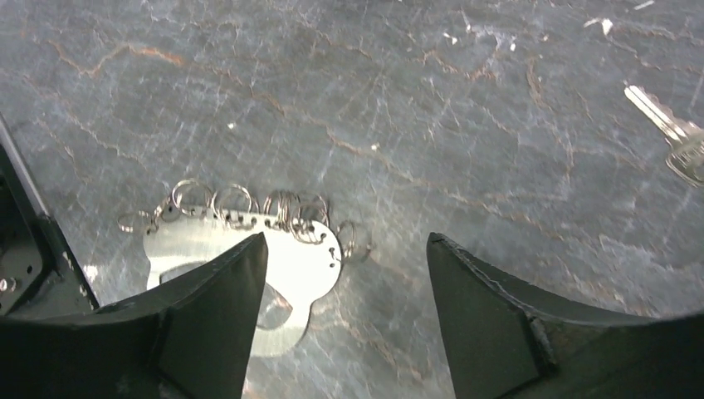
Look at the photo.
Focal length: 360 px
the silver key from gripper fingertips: 6 inches
